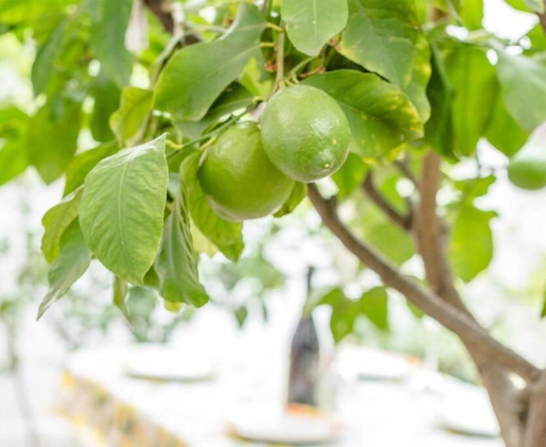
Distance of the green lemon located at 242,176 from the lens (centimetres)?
Looks like 77.4 centimetres.
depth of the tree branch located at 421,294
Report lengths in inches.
The camera is 42.2 inches from the tree branch located at 421,294.
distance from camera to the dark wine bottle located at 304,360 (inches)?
Estimated at 97.3 inches.
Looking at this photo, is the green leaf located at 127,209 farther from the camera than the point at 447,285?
Nope.
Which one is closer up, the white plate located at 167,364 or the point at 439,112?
It's the point at 439,112.
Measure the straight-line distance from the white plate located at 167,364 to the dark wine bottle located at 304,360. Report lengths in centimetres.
approx 75.7 centimetres
